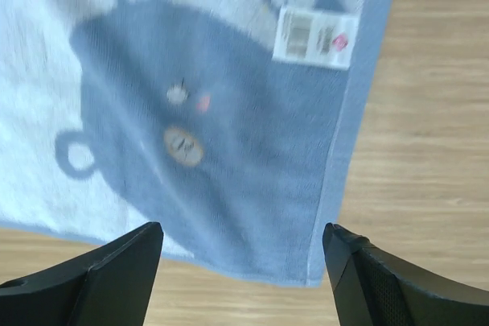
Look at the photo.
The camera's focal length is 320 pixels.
How far off is the white label @ <312, 38> from whoever took this picture in centimeters?
20.1 centimetres.
is the light blue towel @ <138, 112> more right than the gripper fingers
No.
With respect to the gripper, is the white label @ <312, 38> located on the left or on the right?
Right.
Would a 8 centimetres advance of the TCP along its approach vector fall short of the light blue towel @ <138, 112>?
Yes.
